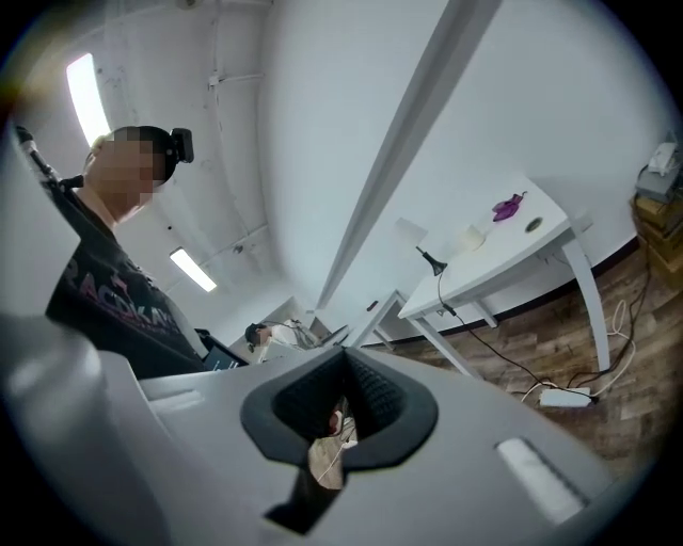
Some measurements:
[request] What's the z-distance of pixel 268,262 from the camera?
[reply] 12.0 ft
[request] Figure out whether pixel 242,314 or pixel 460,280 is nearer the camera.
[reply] pixel 460,280
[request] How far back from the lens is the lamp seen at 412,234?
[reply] 2.6 ft
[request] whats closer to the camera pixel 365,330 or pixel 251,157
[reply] pixel 365,330
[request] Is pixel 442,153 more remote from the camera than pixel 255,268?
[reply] no
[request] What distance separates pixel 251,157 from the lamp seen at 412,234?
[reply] 7.1 ft
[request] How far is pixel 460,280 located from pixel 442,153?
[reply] 2.3 ft
